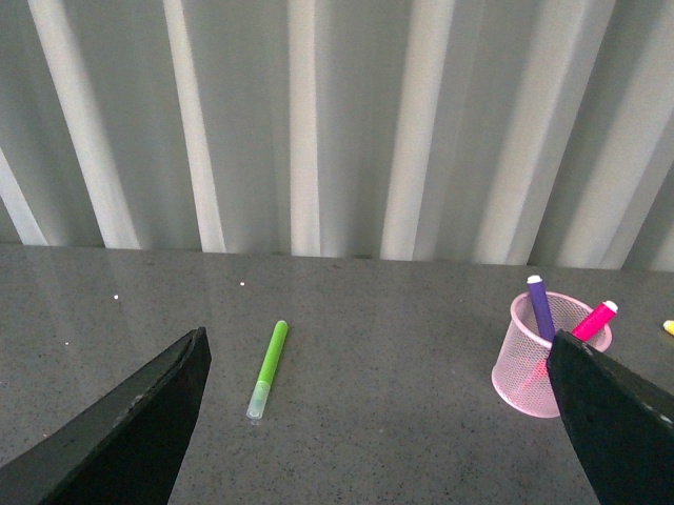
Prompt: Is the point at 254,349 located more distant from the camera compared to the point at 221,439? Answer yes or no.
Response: Yes.

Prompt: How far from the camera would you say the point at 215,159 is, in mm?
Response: 576

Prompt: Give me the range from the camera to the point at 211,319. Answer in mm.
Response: 533

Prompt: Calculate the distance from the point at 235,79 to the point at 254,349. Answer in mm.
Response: 350

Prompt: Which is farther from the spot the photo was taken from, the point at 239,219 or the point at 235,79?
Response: point at 239,219

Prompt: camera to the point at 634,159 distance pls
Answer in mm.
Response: 575

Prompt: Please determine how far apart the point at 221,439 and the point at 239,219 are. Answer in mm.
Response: 357

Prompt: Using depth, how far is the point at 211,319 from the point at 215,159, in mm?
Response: 218

